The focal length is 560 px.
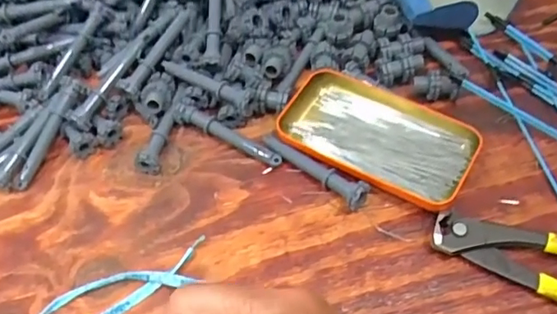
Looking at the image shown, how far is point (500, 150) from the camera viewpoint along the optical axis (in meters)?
0.44

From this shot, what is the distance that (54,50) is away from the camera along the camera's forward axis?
1.637 feet

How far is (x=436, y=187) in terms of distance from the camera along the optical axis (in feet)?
1.34

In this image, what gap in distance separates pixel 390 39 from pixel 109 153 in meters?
0.26

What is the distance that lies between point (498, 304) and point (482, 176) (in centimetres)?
10.2

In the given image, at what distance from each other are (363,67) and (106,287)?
0.876 ft

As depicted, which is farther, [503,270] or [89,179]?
[89,179]

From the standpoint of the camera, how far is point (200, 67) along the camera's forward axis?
475 millimetres

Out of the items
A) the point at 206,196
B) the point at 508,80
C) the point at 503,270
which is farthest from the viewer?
the point at 508,80

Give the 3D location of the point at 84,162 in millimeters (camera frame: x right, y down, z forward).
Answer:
(-158, 4, 455)

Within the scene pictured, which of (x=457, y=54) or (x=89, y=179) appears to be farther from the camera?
(x=457, y=54)

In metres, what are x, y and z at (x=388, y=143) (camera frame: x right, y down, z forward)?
(0.086, -0.011, 0.436)

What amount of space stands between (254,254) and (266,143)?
9.2 cm

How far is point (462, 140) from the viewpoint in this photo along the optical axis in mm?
418

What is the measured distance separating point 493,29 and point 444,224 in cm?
21.2

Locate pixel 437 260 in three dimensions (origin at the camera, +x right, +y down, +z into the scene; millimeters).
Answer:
(109, 71, 383)

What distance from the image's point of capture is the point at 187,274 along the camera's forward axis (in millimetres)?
388

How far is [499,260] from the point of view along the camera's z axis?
369 millimetres

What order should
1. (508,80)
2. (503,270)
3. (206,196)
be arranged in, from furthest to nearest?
(508,80) > (206,196) > (503,270)

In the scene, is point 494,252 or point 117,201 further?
point 117,201

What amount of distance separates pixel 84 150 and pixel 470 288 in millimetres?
313

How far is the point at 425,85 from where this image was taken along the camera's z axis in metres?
0.45

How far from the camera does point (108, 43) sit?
50.2cm
